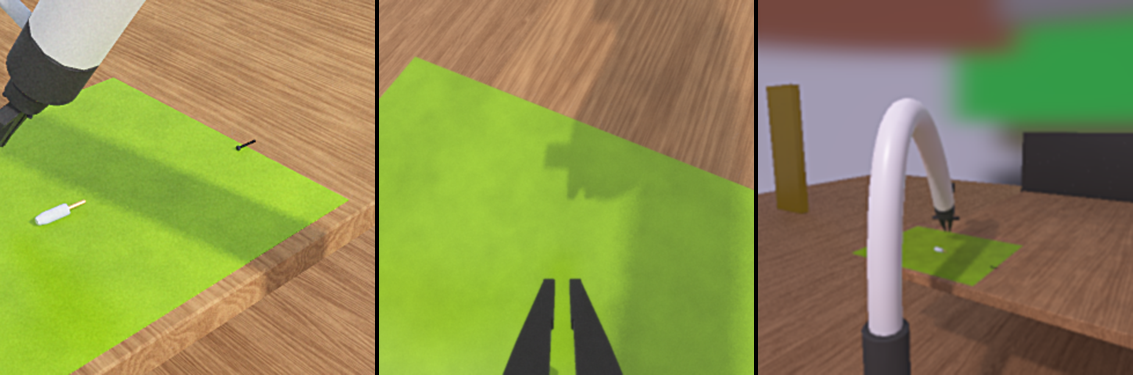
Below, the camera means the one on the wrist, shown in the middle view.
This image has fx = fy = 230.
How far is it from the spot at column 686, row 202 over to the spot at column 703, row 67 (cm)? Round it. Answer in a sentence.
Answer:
The direct distance between the spot at column 686, row 202 and the spot at column 703, row 67 works out to 14 centimetres.
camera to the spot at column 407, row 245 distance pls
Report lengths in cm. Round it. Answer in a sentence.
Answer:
Along the camera's viewing axis, the spot at column 407, row 245 is 17 centimetres out.
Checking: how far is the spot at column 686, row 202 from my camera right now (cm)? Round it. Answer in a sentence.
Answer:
From the lens, the spot at column 686, row 202 is about 18 centimetres away.
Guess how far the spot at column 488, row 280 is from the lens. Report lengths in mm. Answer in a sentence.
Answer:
The distance from the camera to the spot at column 488, row 280 is 164 millimetres.
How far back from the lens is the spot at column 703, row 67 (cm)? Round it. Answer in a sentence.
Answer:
In this image, the depth of the spot at column 703, row 67 is roughly 23 centimetres.
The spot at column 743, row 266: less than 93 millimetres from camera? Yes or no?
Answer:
No
